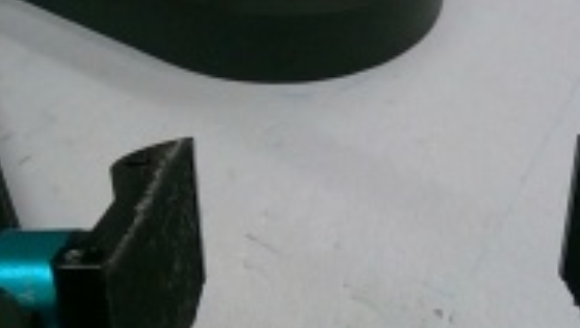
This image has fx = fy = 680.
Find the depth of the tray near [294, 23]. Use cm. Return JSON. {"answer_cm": 24.8}
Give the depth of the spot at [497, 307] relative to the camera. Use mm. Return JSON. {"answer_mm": 189}
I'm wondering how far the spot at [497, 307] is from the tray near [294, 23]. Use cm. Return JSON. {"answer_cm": 12.3}
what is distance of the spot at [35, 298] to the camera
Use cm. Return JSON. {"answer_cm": 8.1}
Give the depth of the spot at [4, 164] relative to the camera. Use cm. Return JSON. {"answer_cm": 23.3}
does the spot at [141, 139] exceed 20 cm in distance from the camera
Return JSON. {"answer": true}
